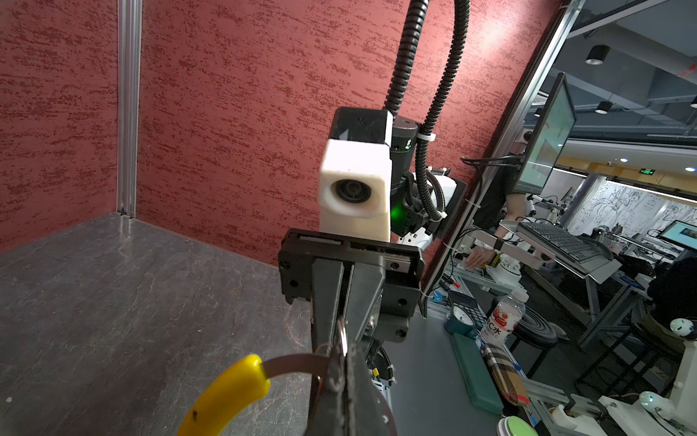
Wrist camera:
Distance of the monitor at [555, 123] from the lens?
A. 1025 mm B. 315 mm C. 568 mm
C
How far does the bottle at [509, 311] lie from the point of view of this shot?
A. 1247 mm B. 715 mm
B
The bottle at [509, 311] — real length?
A. 462 mm B. 182 mm C. 737 mm D. 290 mm
B
